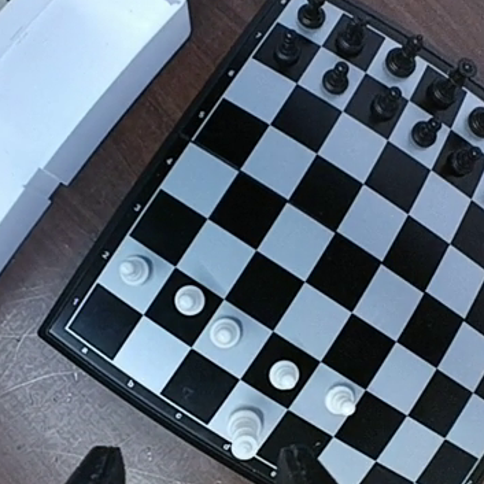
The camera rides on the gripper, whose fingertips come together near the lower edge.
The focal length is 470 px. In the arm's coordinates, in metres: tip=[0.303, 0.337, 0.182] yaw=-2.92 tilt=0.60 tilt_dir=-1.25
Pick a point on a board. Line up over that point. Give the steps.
Board: at (372, 268)
Spot straight below the gripper: (219, 375)
Offset right in the picture ≈ 0.086 m
Offset up in the picture ≈ 0.054 m
Picture right, in the arm's axes = (cos(yaw), sin(yaw)) = (cos(-2.92), sin(-2.92)) = (-0.976, -0.220)
Picture up, in the arm's axes = (-sin(yaw), cos(yaw)) = (0.220, -0.976)
Move = offset right · picture right + offset up · picture up = 0.086 · (-0.976, -0.220) + 0.054 · (0.220, -0.976) = (-0.072, -0.072) m
Target = tip + move = (0.303, 0.337) + (-0.072, -0.072) = (0.231, 0.265) m
Distance to move = √((-0.072)² + (-0.072)²) = 0.102 m
Lined up before the move (within 0.02 m)? 0.102 ≥ 0.02, so no
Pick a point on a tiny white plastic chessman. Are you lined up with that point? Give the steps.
Tiny white plastic chessman: at (244, 424)
Spot straight below the gripper: (219, 375)
Offset right in the picture ≈ 0.013 m
Offset up in the picture ≈ -0.028 m
Picture right, in the arm's axes = (cos(yaw), sin(yaw)) = (cos(-2.92), sin(-2.92)) = (-0.976, -0.220)
Picture up, in the arm's axes = (-sin(yaw), cos(yaw)) = (0.220, -0.976)
Move = offset right · picture right + offset up · picture up = 0.013 · (-0.976, -0.220) + (-0.028) · (0.220, -0.976) = (-0.019, 0.024) m
Target = tip + move = (0.303, 0.337) + (-0.019, 0.024) = (0.284, 0.361) m
Distance to move = √((-0.019)² + 0.024²) = 0.031 m
Lined up (within 0.02 m)? 0.031 ≥ 0.02, so no
